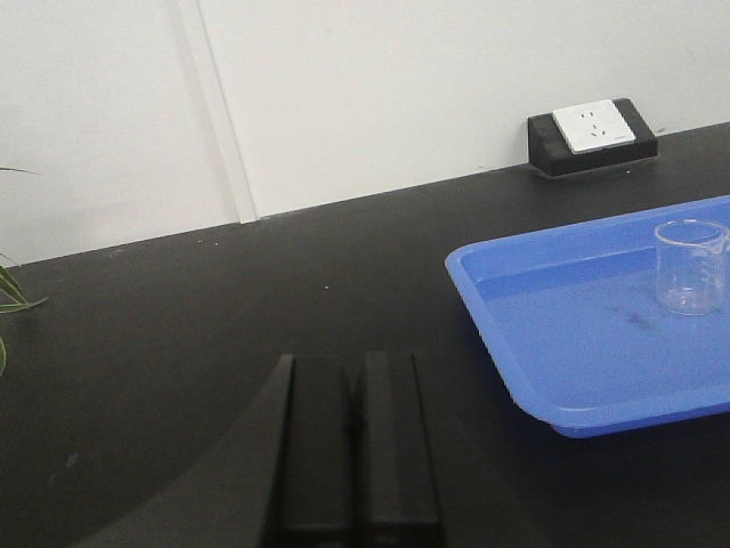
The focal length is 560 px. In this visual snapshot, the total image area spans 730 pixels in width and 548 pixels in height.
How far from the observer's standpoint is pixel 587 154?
29.84 inches

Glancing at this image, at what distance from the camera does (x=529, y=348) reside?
16.40 inches

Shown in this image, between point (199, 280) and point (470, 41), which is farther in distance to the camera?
point (470, 41)

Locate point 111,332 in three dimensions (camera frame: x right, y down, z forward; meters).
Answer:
(-0.252, 0.087, 0.581)

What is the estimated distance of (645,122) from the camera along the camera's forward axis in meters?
0.78

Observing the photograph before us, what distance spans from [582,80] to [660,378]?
1.866 ft

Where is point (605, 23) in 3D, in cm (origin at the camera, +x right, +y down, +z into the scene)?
(34.5, -31.2, 78.5)

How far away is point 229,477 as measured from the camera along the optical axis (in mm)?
75

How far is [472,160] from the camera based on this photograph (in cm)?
84.4

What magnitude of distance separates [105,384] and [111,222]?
0.42 metres

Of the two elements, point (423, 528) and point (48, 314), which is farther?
point (48, 314)

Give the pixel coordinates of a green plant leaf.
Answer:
(14, 307)

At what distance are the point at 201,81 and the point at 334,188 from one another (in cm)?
24.0

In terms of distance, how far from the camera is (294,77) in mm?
787

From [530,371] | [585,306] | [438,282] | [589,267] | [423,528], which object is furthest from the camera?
[438,282]

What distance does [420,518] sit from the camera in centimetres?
7.1

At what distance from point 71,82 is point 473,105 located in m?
0.56

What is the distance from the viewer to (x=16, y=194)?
819 mm
